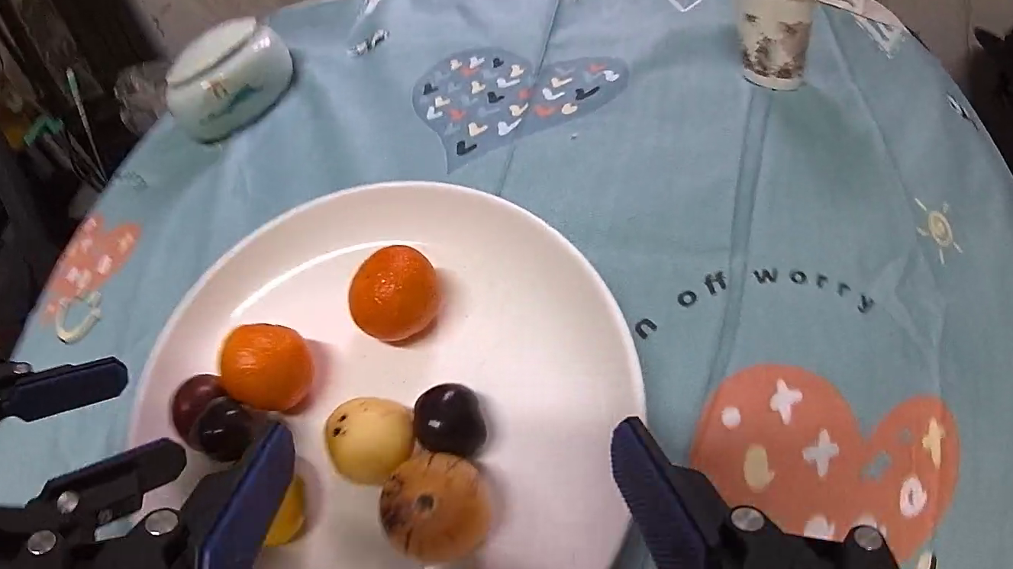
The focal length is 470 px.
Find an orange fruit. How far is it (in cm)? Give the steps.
Pixel: (395, 293)
Edge pixels: (384, 247), (402, 340)
Span in pixels = sqrt((402 - 384)^2 + (340 - 247)^2) = 95 px
Actual span: about 4.3 cm
Depth = focal length * actual span / span in pixels = 470 * 4.3 / 95 = 21.3 cm
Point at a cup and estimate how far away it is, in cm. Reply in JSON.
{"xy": [773, 7], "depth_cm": 21.6}
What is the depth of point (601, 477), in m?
0.155
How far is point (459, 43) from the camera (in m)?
0.381
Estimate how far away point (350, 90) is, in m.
0.376
